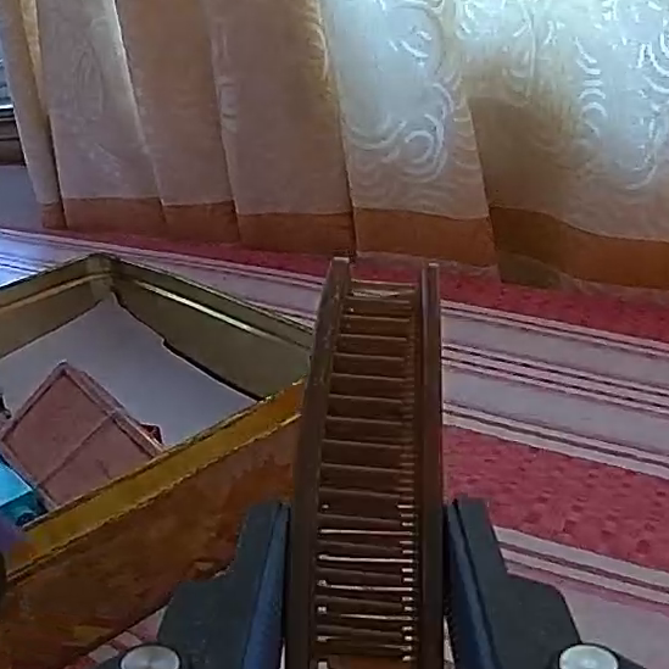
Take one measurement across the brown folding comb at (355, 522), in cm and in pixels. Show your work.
Physical size ~ 2.3 cm
Edge pixels: (291, 522), (441, 522)
Size in the image = 441 - 291 = 150 px
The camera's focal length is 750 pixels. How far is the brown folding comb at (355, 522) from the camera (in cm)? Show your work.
Depth = focal length * physical size / size in the image = 750 * 2.3 / 150 = 11.5 cm
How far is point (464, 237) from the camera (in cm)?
45.7
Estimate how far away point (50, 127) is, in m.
0.59
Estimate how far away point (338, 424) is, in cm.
12.7
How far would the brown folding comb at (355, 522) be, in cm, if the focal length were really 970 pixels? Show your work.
Depth = focal length * physical size / size in the image = 970 * 2.3 / 150 = 14.9 cm
